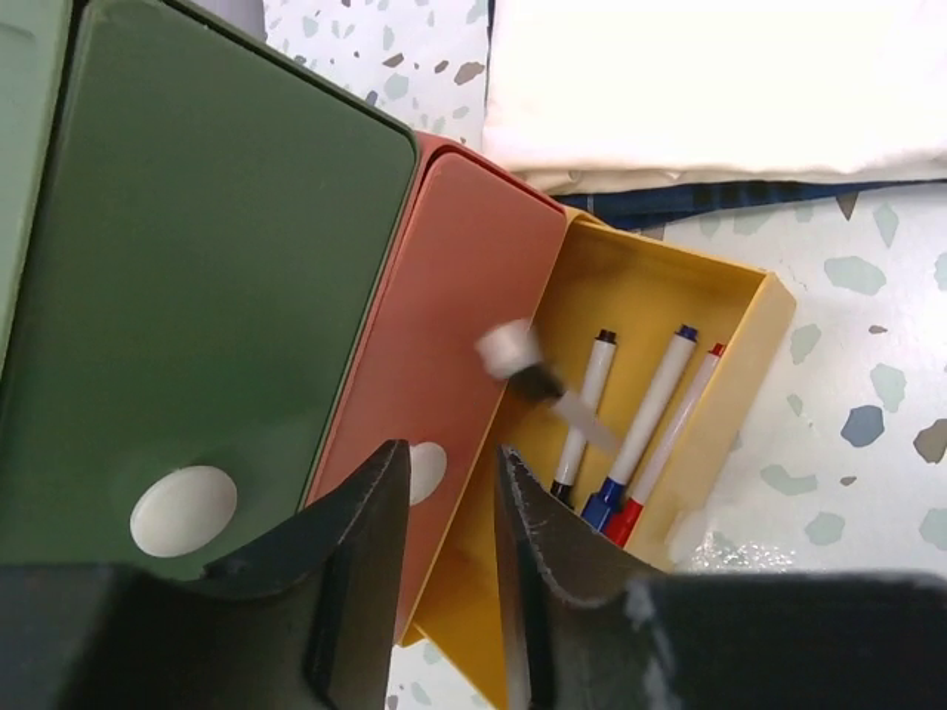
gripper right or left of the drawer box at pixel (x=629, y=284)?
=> left
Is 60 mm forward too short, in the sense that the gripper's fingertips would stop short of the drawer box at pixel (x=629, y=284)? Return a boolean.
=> true
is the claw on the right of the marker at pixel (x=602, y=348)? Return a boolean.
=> false
